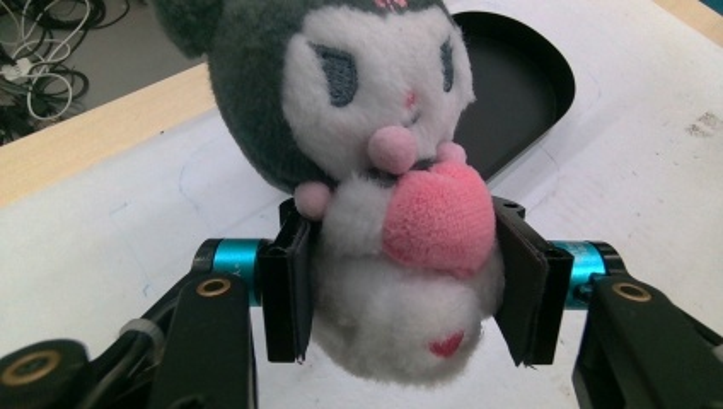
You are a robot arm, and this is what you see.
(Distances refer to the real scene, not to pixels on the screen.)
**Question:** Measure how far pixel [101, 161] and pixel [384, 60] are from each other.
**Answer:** 33.5 centimeters

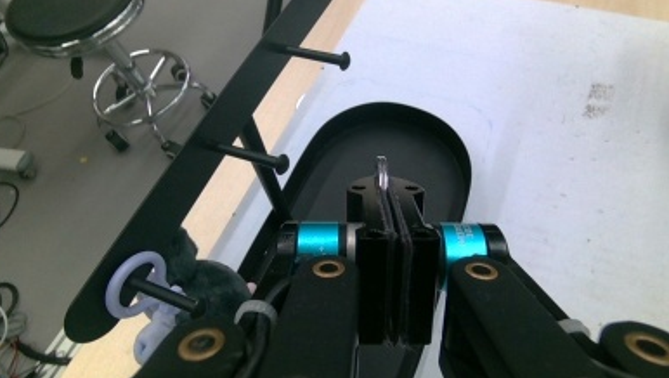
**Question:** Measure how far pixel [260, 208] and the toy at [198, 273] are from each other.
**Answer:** 16.4 centimeters

